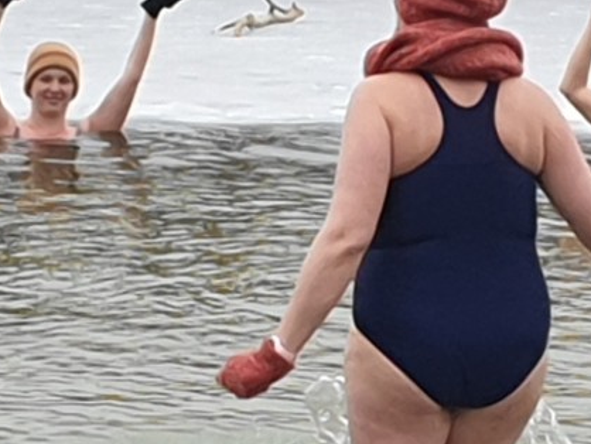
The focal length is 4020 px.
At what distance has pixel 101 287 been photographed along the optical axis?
452 inches

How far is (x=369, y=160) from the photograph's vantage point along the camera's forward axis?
7512mm

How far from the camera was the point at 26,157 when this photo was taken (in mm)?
14367

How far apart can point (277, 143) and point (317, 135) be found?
36cm

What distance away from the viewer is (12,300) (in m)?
11.1

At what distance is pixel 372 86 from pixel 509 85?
284 mm

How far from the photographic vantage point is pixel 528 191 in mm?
7767

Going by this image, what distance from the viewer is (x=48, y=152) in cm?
1455

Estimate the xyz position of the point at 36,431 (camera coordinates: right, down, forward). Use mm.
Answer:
(-598, 484, 9281)

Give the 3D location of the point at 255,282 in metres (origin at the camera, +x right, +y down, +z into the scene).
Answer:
(-0.12, 0.18, 11.71)

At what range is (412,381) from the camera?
25.5ft

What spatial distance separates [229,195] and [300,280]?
19.9 feet

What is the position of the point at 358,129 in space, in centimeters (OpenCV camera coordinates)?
(12, -17, 757)

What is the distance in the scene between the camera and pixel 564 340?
10.9 m

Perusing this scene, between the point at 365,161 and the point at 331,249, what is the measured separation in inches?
7.0

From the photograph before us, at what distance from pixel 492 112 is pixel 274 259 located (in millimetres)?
4492

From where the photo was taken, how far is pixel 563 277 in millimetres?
12091

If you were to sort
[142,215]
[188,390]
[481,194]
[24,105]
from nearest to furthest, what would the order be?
[481,194], [188,390], [142,215], [24,105]

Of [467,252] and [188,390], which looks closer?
[467,252]

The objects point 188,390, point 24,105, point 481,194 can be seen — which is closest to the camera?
point 481,194

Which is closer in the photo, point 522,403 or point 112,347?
point 522,403

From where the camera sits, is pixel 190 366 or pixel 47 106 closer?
pixel 190 366

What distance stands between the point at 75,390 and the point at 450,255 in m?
2.33
